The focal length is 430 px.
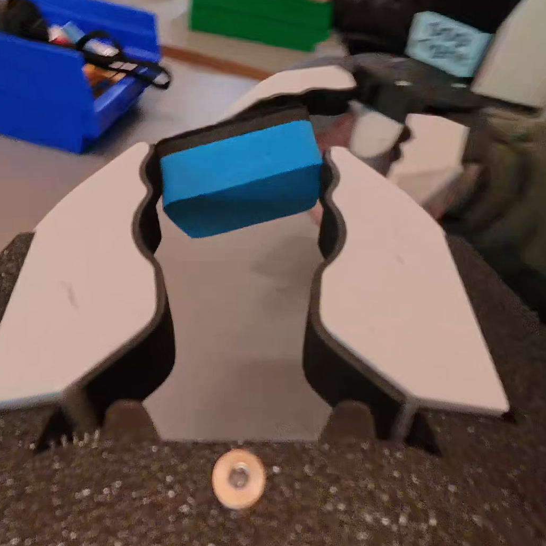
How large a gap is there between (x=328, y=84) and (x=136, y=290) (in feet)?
0.582

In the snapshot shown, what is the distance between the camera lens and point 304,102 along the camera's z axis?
8.16 inches

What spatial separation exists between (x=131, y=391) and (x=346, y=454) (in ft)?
0.118

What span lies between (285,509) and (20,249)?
0.220 feet

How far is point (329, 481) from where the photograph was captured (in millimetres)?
55

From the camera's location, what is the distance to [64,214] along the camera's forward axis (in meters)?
0.092

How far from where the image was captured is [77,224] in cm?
9.0

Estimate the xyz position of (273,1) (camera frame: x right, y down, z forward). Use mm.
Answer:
(2, -518, 733)

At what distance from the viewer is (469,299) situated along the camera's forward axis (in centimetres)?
8.2

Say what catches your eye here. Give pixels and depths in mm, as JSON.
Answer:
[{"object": "green bin", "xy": [256, 12], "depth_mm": 746}]

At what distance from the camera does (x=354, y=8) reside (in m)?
0.933

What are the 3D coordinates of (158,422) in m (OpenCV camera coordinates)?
(-0.060, 0.073, 0.238)

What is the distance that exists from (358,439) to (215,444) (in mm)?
19

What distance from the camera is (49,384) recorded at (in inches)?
2.56

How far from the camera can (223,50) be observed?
0.698 m
